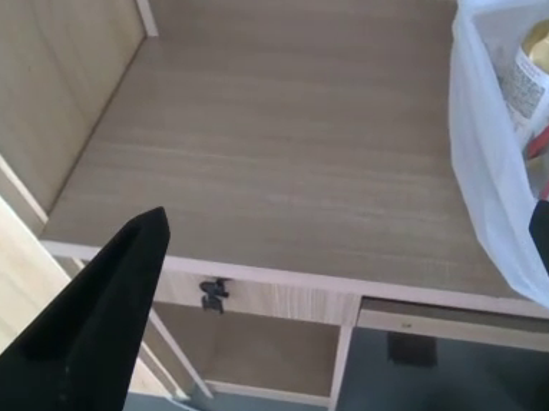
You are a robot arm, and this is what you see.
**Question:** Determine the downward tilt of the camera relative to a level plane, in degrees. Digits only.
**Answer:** 53

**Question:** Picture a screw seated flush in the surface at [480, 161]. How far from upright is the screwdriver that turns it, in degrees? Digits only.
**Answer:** 76

